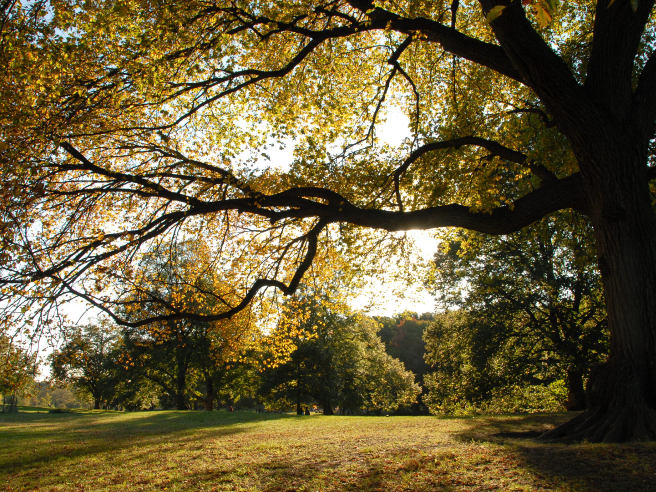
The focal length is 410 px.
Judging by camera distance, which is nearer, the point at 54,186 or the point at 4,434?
the point at 54,186

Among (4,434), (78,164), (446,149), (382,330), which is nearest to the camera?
(78,164)

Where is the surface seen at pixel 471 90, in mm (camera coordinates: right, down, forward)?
(3882, -4210, 11037)

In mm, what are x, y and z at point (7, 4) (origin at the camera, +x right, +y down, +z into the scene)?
(-4061, -3065, 5221)

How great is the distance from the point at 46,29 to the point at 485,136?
9726 millimetres

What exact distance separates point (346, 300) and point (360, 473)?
282 inches

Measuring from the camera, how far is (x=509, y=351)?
16.8 meters

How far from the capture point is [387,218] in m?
8.53

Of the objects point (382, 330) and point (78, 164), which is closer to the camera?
point (78, 164)

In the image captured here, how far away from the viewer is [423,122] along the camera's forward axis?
11686 millimetres

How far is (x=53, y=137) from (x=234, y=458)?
637 cm

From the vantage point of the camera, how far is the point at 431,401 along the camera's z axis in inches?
764

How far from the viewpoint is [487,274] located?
17.1m

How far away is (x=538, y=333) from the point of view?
53.1ft

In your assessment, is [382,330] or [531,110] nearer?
[531,110]

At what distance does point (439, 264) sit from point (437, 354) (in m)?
4.75

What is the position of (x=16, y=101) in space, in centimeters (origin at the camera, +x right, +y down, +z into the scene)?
(-512, -239, 679)

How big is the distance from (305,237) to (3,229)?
5920 millimetres

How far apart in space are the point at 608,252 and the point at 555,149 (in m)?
4.98

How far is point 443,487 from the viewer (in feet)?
14.5

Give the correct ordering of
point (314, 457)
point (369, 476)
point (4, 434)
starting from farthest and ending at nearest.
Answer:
point (4, 434) > point (314, 457) > point (369, 476)

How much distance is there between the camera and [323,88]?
11.1m

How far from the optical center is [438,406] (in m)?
19.3
